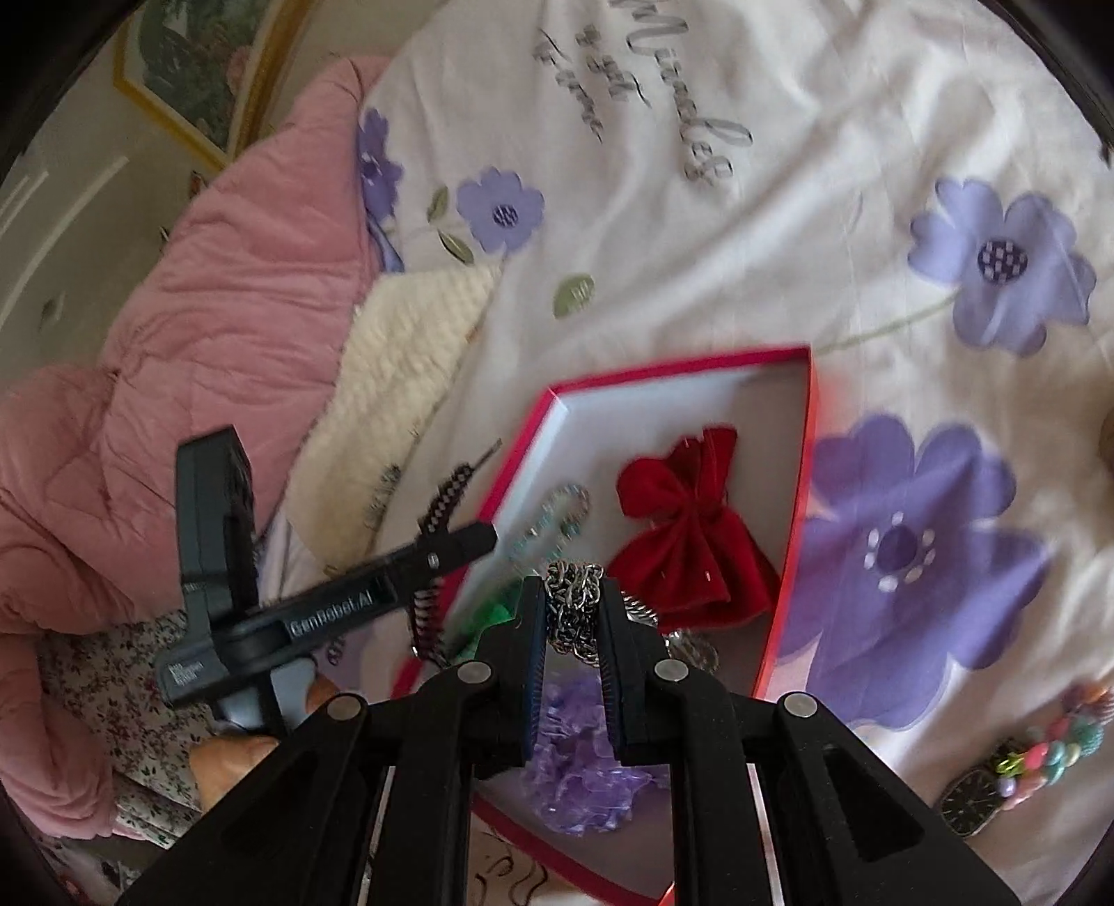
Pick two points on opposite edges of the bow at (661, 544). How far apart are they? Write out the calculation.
Real span: about 6.6 cm
Opposite edges: (611, 559), (743, 520)
Span in the image = sqrt((743 - 611)^2 + (559 - 520)^2) = 138 px
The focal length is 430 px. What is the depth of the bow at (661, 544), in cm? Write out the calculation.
Depth = focal length * real span / span in the image = 430 * 6.6 / 138 = 20.6 cm
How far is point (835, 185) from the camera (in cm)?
22.8
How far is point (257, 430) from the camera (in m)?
0.489
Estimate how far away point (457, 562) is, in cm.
19.6
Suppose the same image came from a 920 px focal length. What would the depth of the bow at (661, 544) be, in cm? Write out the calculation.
Depth = focal length * real span / span in the image = 920 * 6.6 / 138 = 44.0 cm
